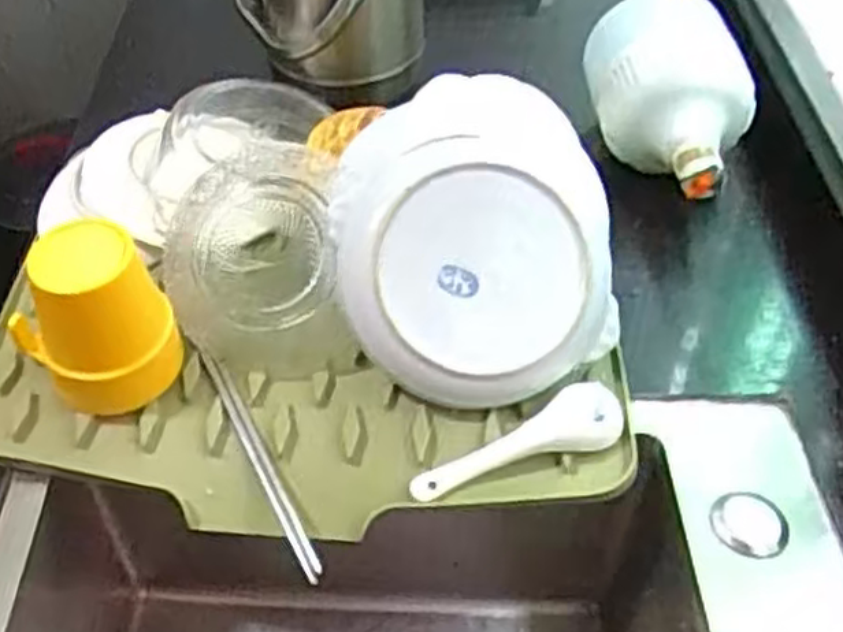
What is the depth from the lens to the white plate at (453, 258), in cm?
53.7
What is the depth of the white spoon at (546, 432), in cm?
52.6
